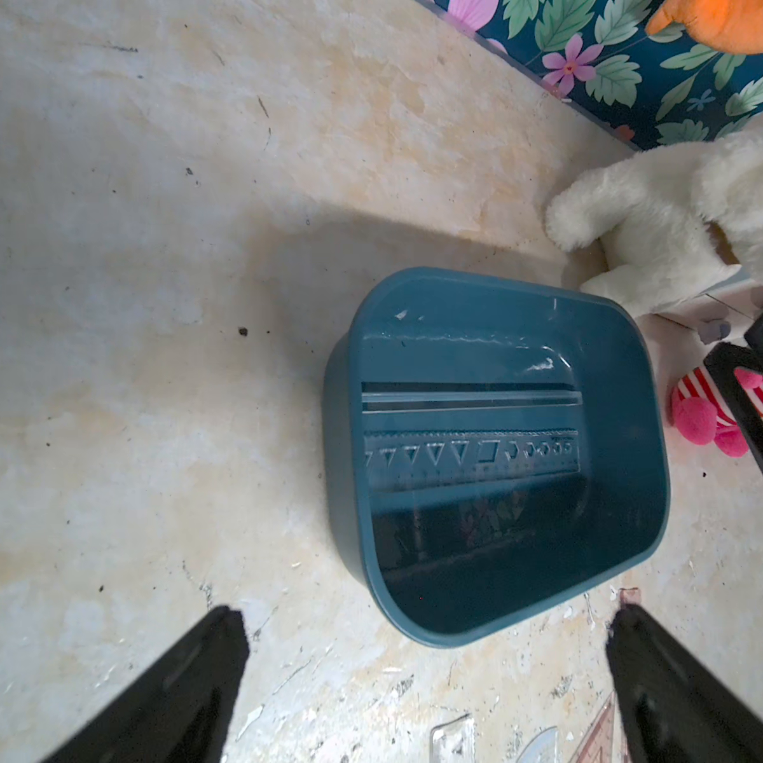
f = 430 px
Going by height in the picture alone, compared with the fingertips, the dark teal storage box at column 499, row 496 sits higher.
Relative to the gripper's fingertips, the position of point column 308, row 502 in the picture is higher.
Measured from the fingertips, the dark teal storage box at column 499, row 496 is 8.1 inches away.
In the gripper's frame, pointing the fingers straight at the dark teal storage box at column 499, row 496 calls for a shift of 1.7 inches right and 4.4 inches down.
